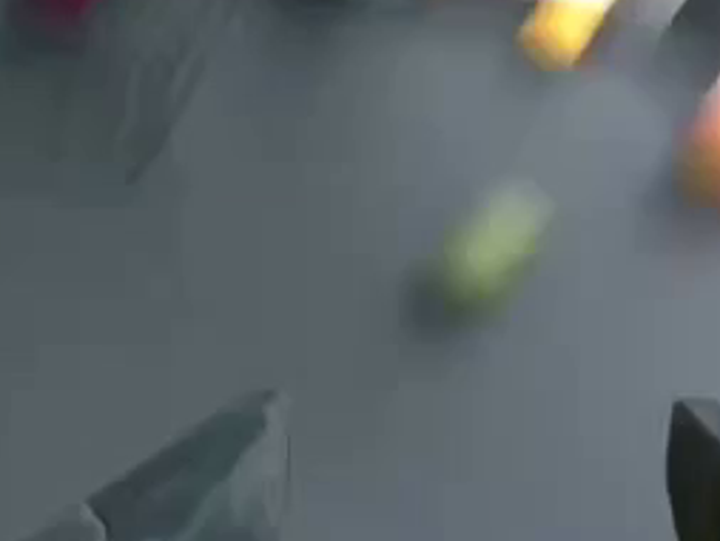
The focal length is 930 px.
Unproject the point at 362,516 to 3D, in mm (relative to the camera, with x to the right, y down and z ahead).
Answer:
(2, 118, 442)

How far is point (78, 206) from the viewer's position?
511 mm

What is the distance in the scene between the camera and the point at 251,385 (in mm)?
470

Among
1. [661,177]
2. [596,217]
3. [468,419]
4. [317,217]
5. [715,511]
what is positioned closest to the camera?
[715,511]

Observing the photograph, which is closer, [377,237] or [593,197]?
[377,237]

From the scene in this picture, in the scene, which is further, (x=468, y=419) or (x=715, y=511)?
(x=468, y=419)

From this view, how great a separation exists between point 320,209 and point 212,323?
0.12 meters

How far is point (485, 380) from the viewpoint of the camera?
525 mm

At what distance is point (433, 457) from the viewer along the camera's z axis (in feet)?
1.57

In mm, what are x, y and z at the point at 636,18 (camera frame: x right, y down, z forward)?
(276, -251, 901)

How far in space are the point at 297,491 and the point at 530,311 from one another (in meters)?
0.21

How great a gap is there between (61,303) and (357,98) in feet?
0.92

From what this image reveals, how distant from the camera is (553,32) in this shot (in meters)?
0.81

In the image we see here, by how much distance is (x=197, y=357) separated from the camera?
0.47 m

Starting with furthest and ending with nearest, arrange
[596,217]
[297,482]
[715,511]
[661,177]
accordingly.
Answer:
[661,177] > [596,217] > [297,482] > [715,511]

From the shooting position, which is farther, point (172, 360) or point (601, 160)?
point (601, 160)

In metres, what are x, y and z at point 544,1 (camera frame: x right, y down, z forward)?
(0.169, -0.245, 0.828)

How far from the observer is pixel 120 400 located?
17.41 inches

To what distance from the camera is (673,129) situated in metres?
0.79

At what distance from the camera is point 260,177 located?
57.4 cm

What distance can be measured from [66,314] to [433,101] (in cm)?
33.9

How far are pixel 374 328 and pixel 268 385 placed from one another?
7.9 cm

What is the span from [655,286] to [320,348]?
268 mm
